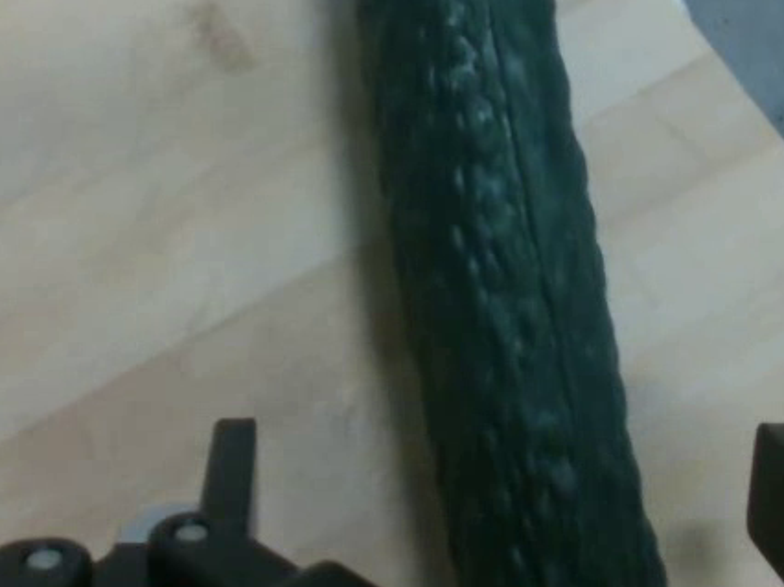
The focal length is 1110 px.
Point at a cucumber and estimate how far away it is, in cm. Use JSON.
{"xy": [490, 218], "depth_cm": 19.1}
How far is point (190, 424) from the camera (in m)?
0.217
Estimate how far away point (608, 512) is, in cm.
18.2
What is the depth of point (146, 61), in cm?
24.0
